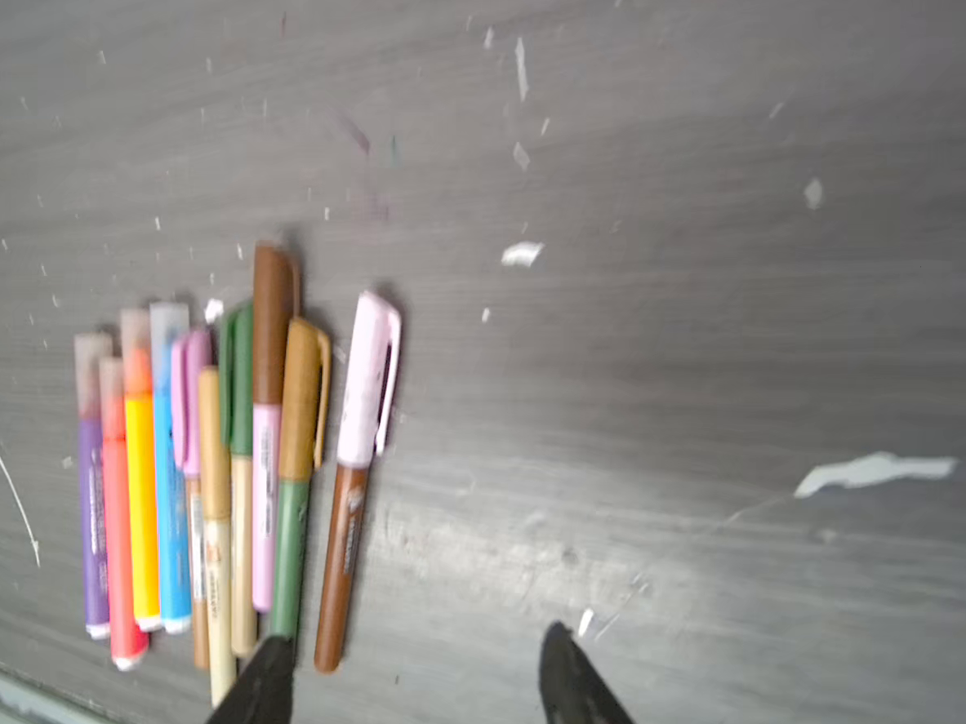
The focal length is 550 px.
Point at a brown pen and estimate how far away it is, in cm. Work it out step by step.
Pixel: (376, 329)
Edges: (324, 672), (383, 299)
Apparent span = √((383 - 324)² + (672 - 299)²) = 378 px
Actual span ≈ 13.8 cm
Distance from the camera = focal length × actual span / apparent span = 550 × 13.8 / 378 = 20.1 cm
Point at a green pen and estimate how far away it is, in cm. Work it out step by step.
Pixel: (235, 349)
Edges: (234, 310), (239, 656)
Apparent span = √((239 - 234)² + (656 - 310)²) = 346 px
Actual span ≈ 13.5 cm
Distance from the camera = focal length × actual span / apparent span = 550 × 13.5 / 346 = 21.5 cm
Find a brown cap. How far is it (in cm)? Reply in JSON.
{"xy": [278, 285], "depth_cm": 20.9}
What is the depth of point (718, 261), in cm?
15.8
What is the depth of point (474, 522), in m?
0.192
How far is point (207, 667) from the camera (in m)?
0.239
